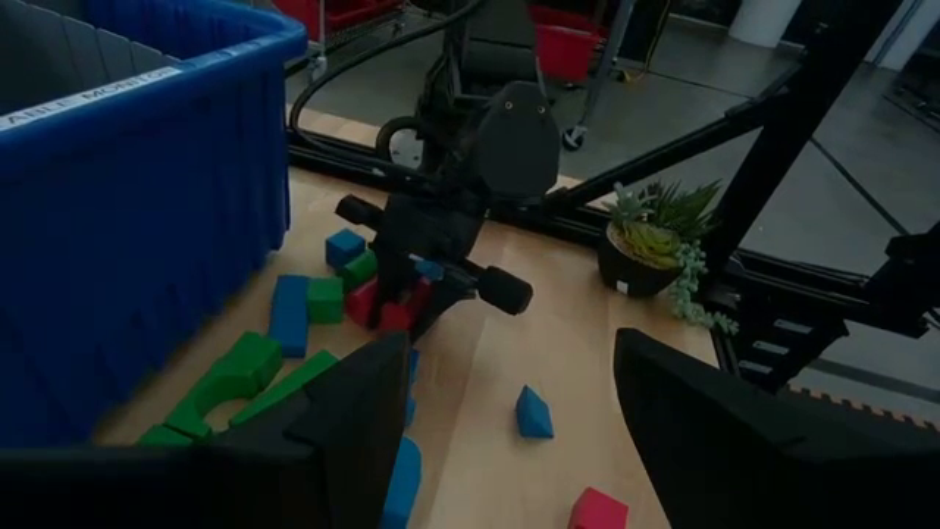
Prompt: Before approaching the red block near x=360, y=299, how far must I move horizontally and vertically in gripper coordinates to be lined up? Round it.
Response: Move the gripper 11cm left and 12cm down.

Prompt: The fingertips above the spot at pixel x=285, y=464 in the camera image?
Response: Yes.

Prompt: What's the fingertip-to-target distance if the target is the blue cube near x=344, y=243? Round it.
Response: 40cm away.

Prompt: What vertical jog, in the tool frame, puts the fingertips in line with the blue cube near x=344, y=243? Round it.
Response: Go 8cm down.

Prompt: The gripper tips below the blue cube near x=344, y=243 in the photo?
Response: Yes.

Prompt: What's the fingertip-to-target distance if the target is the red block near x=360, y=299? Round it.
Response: 34cm away.

